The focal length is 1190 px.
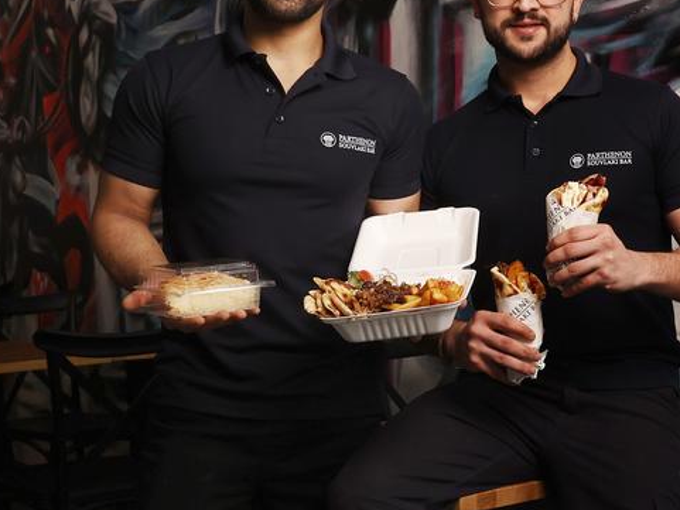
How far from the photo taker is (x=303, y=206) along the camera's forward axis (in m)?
1.93

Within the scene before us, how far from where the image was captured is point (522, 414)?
1.97 metres

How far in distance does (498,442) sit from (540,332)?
0.24m

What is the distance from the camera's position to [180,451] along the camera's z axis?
1.88 metres

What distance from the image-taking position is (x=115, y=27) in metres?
5.12

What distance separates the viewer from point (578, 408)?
1.94m

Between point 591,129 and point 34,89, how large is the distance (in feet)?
13.5

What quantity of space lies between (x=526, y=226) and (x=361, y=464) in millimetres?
548

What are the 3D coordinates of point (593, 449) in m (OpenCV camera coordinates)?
(0.41, 0.32, 1.89)

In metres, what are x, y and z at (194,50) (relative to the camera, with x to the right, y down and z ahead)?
(-0.24, -0.34, 2.04)

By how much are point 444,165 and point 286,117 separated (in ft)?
1.26

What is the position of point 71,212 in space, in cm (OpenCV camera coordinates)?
(-120, -18, 548)

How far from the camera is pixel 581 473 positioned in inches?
74.0

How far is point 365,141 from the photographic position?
199 cm

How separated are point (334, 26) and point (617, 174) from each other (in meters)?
2.12

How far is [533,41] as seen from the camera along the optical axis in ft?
6.88

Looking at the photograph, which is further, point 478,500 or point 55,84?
point 55,84

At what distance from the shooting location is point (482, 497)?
192 centimetres

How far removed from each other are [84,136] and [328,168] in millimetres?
3590

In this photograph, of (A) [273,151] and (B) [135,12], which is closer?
(A) [273,151]
